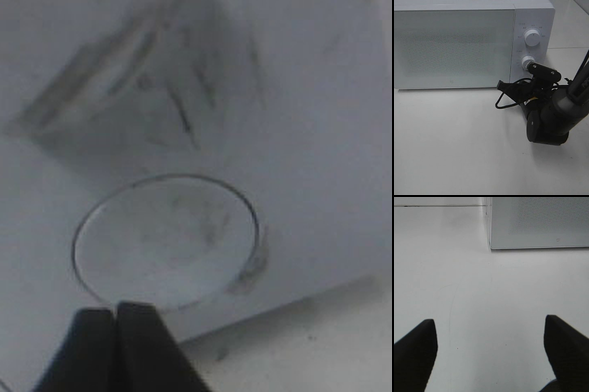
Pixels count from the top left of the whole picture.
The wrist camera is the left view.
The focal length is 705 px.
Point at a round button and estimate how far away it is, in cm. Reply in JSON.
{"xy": [169, 235], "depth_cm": 13.4}
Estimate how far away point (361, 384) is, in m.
0.151
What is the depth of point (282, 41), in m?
0.110
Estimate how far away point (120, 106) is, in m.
0.114
